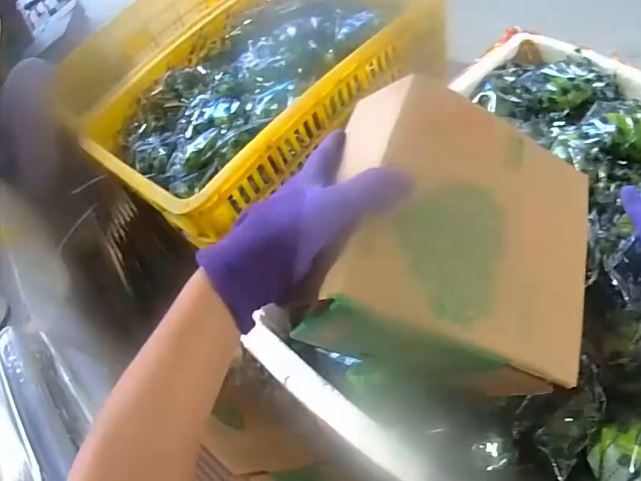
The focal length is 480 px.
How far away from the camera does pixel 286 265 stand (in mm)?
280

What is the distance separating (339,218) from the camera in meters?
0.28

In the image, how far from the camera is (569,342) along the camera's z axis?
0.29 meters

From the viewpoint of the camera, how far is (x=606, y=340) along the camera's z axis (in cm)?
35.2

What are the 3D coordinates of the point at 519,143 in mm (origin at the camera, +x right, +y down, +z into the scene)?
(154, -82, 353)

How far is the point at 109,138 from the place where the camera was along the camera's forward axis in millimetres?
829

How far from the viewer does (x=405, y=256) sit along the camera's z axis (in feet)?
0.93

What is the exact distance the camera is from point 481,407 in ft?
1.26

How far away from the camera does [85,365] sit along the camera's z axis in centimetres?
54.1

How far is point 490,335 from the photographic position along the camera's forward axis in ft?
0.94
